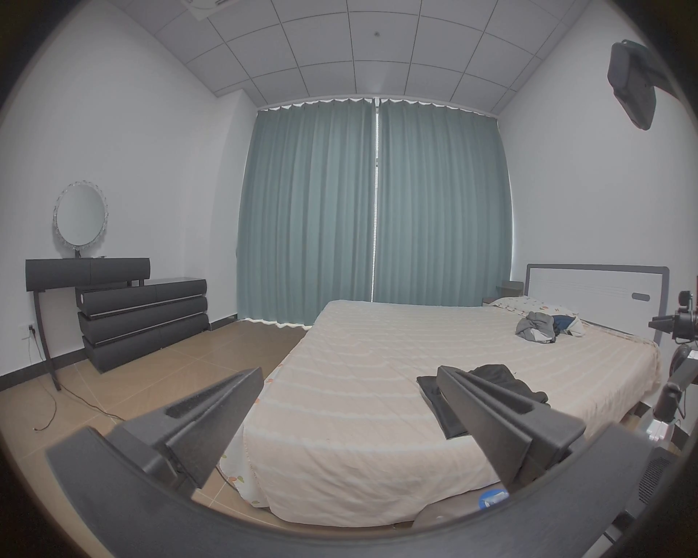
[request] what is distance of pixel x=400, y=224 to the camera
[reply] Roughly 1.928 meters
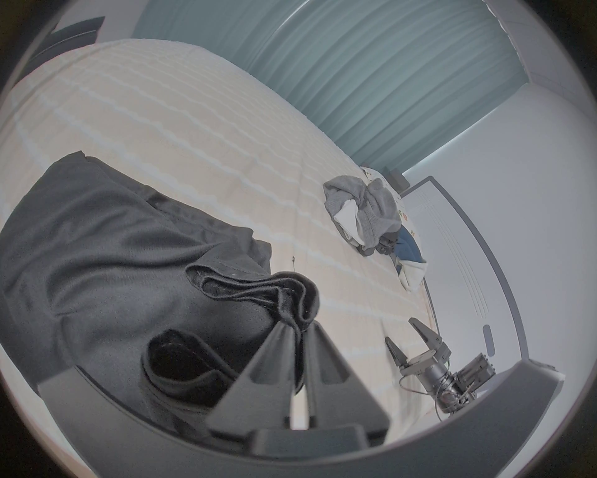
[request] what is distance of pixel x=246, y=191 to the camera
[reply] Roughly 0.233 meters
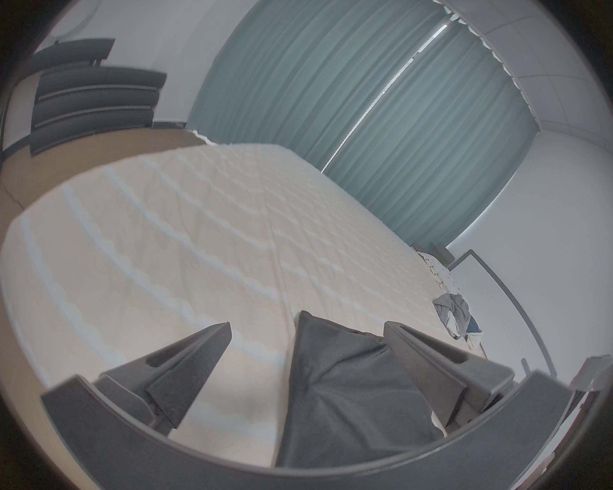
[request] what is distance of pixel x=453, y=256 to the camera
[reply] Roughly 1.481 meters
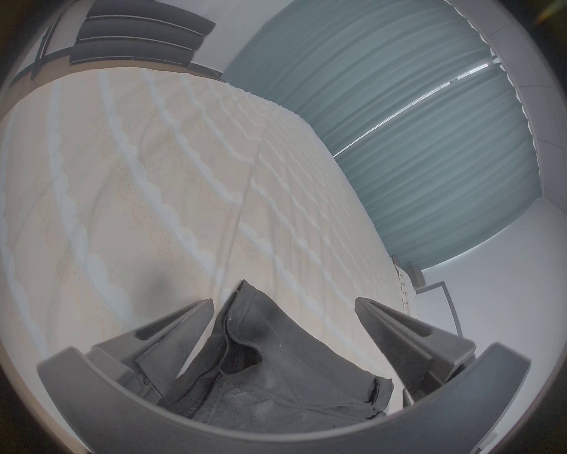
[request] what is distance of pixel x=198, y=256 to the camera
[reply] Roughly 0.124 meters
